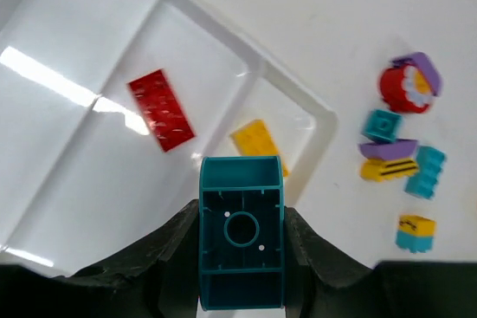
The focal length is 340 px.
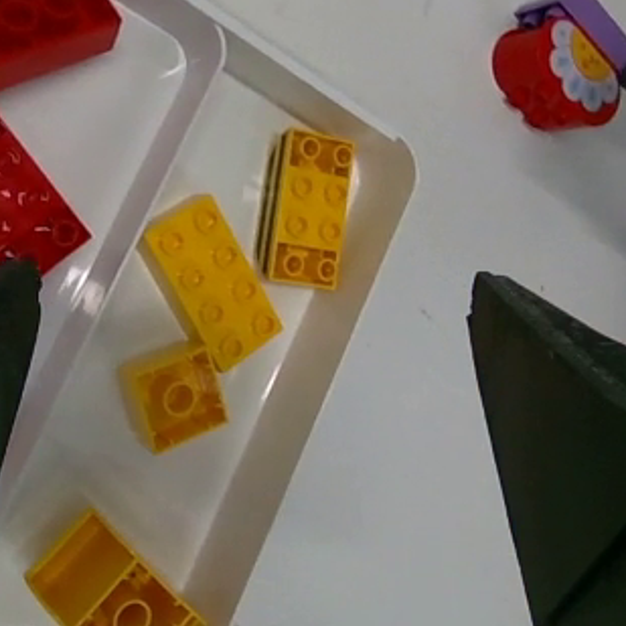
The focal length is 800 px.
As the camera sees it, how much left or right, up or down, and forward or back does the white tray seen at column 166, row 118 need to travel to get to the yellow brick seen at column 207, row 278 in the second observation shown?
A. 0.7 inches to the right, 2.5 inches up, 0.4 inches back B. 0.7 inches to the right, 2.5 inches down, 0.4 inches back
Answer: B
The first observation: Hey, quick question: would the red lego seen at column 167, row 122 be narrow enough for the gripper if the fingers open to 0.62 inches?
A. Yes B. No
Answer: B
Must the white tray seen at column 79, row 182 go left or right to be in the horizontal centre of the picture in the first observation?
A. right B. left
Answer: A
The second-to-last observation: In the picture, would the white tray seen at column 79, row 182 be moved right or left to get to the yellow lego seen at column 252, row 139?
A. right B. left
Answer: A
